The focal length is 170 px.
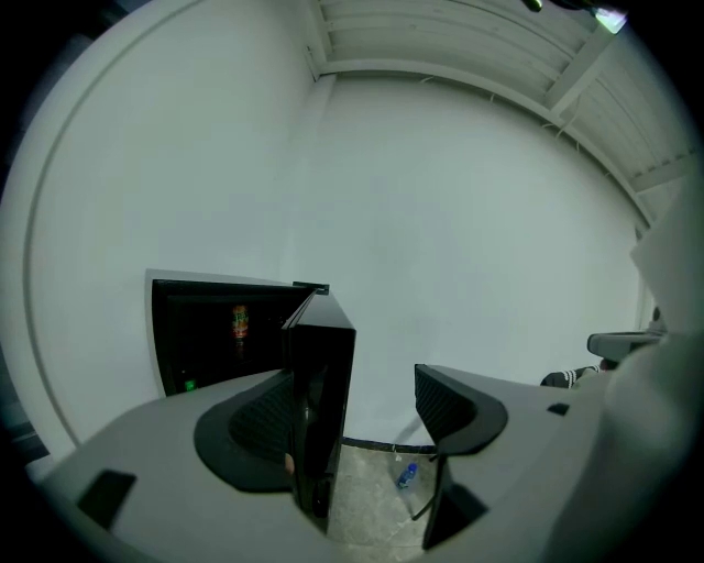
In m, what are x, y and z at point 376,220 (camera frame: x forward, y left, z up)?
(0.796, -0.111, 0.313)

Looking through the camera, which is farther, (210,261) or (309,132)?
(309,132)

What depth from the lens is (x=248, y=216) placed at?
648 mm

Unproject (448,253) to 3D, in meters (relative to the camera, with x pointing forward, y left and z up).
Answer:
(0.753, -0.464, 0.146)

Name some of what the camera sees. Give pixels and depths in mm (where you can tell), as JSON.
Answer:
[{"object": "door", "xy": [322, 374]}, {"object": "dark fridge", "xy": [209, 329]}, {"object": "can", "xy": [238, 322], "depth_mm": 403}]

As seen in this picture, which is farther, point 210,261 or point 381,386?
point 381,386

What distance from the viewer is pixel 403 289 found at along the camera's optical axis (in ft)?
2.558

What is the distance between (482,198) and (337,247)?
0.851m

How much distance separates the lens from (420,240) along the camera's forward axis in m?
0.770

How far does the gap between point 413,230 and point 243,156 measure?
852mm

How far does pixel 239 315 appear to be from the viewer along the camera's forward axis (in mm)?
406

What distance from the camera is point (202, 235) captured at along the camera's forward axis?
1.491 ft

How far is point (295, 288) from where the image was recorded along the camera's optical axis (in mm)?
369

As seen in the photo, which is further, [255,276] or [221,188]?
[255,276]

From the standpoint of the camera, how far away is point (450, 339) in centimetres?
74.8

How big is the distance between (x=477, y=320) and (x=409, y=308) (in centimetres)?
37.8

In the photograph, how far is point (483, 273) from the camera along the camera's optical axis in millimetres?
728

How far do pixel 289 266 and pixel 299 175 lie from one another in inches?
20.37
